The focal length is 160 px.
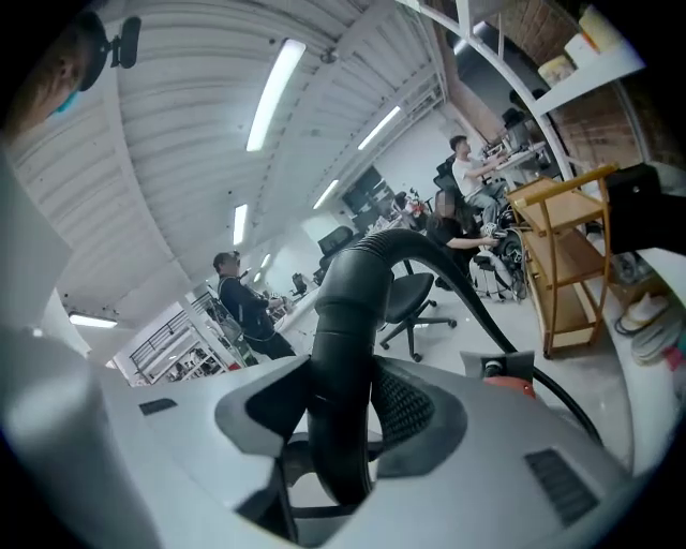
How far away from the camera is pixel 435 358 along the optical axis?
0.956m

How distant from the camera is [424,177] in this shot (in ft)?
11.987

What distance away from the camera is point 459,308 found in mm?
1171

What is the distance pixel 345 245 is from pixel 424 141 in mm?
4228

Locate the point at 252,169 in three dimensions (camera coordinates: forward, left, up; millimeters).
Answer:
(2070, 1413, 1687)

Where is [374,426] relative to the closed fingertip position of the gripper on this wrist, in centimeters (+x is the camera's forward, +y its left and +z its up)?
(69.0, -21.2, -89.4)

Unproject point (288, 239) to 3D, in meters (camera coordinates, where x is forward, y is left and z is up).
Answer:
(4.564, 1.578, 1.107)

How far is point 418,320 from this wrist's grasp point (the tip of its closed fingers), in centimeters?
131.4

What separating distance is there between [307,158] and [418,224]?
250.9cm

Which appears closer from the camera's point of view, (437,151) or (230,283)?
(230,283)

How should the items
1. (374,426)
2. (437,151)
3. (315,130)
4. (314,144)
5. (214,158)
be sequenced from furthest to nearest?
1. (437,151)
2. (314,144)
3. (315,130)
4. (214,158)
5. (374,426)

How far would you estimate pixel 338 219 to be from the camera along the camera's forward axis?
4626 mm

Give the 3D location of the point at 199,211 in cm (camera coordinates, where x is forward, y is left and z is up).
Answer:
(192.1, 221.3, 101.7)

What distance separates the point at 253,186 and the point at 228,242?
5.592 ft

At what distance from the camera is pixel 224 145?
1.344m

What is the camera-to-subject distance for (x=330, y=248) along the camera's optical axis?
1407mm

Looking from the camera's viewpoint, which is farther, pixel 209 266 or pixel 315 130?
pixel 209 266

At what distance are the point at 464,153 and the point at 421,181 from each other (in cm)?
280.4

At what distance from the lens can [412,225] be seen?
2764 mm

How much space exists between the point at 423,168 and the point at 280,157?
358.2 centimetres

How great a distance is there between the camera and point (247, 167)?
6.395ft

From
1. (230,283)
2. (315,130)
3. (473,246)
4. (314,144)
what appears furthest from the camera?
(314,144)

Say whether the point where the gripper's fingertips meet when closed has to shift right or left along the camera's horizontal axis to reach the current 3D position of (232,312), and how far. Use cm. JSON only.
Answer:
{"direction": "left", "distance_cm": 92.6}

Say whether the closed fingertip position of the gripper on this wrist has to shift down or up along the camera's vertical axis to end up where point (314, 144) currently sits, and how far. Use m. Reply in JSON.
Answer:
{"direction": "up", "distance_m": 2.526}

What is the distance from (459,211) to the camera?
1.116 meters

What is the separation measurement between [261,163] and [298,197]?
1.975 meters

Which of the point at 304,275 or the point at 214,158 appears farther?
the point at 304,275
